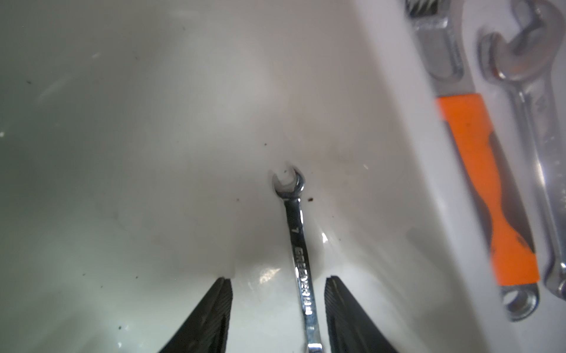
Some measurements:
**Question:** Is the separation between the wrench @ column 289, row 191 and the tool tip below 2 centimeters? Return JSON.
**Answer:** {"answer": false}

